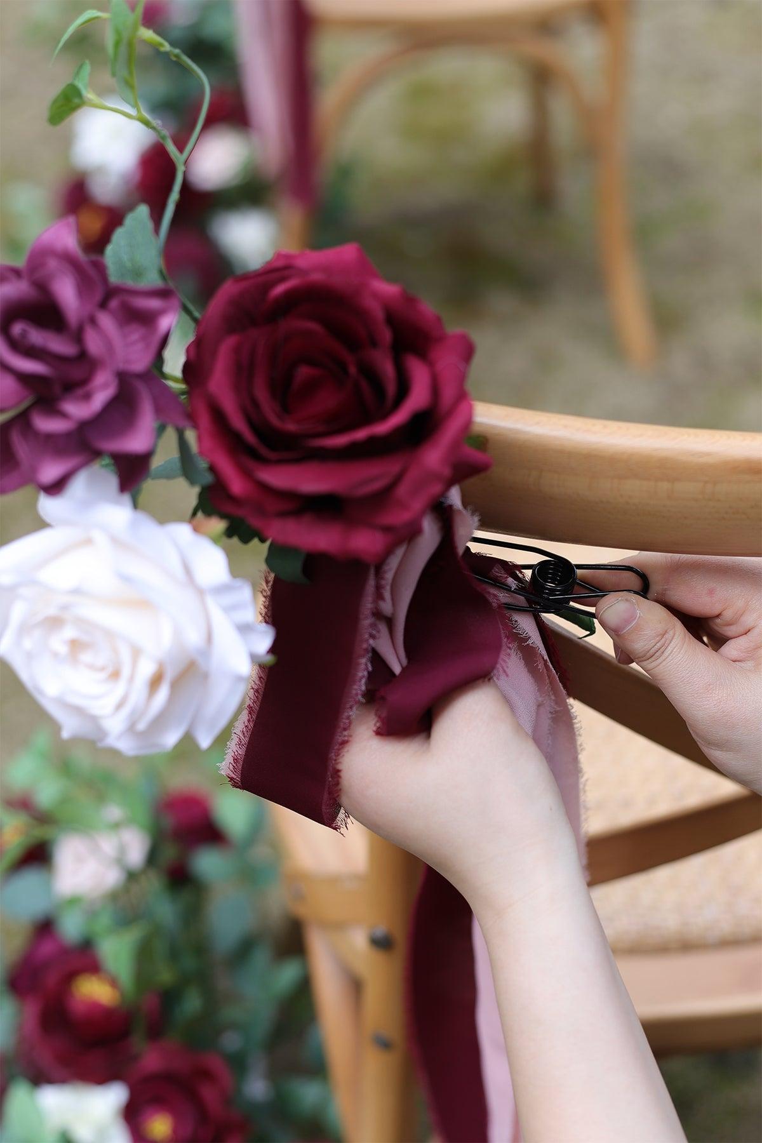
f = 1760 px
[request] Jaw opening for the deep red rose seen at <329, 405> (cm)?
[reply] 10.5
